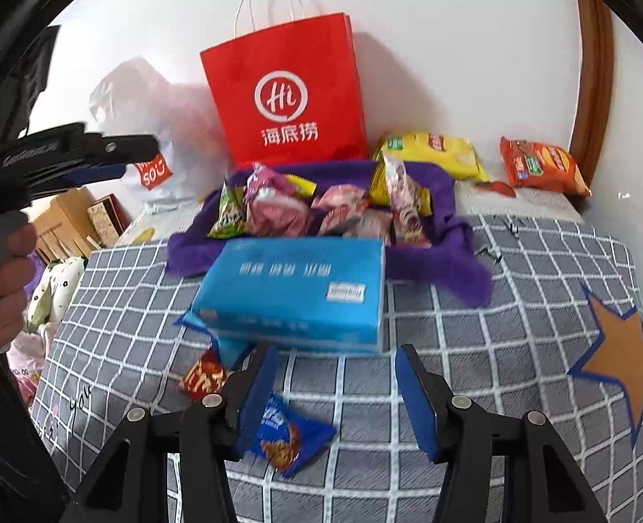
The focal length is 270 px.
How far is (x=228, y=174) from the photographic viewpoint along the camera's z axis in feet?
1.547

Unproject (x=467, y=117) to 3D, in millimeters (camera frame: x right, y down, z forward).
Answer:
(266, -276, 397)

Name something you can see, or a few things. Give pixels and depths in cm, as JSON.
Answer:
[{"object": "blue biscuit packet", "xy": [287, 433], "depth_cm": 15.7}, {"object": "blue tissue pack", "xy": [291, 285], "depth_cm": 19.9}, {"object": "red paper bag", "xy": [287, 93], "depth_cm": 34.1}, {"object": "red candy packet", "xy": [204, 377], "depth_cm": 19.2}, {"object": "purple cloth tray", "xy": [444, 202], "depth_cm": 28.4}]

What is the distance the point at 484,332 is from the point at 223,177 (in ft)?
1.570

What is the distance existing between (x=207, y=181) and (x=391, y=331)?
0.417 m

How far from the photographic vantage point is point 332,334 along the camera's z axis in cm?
18.6

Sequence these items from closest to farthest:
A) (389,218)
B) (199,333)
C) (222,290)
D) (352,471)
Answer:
1. (352,471)
2. (222,290)
3. (199,333)
4. (389,218)

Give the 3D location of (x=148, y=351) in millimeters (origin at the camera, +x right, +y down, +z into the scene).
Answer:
(-195, 96, 244)

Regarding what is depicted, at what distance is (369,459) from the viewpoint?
0.474 feet

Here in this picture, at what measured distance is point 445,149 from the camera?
1.261 feet

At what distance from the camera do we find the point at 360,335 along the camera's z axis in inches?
7.07

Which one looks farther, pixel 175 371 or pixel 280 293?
pixel 175 371

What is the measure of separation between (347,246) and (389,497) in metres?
0.191

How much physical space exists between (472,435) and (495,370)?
163 millimetres

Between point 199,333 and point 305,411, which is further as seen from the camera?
point 199,333

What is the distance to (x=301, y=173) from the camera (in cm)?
41.9

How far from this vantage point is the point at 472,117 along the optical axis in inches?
15.54

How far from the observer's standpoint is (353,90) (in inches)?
12.50
